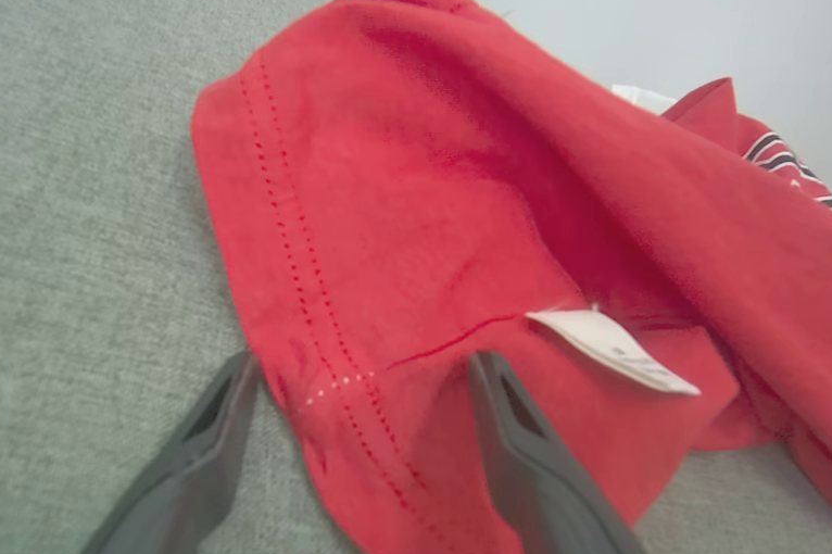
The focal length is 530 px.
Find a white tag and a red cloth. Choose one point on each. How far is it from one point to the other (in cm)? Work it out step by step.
White tag: at (585, 327), depth ~ 11.8 cm
Red cloth: at (450, 193), depth ~ 12.8 cm
Offset across the image ~ 4.4 cm
Depth offset = 12.8 - 11.8 = 1.0 cm
Total distance = sqrt(offset across the image**2 + depth offset**2) = sqrt(4.4**2 + 1.0**2) = 4.5 cm
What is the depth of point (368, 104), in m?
0.124
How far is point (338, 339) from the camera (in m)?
0.108
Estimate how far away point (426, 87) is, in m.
0.125
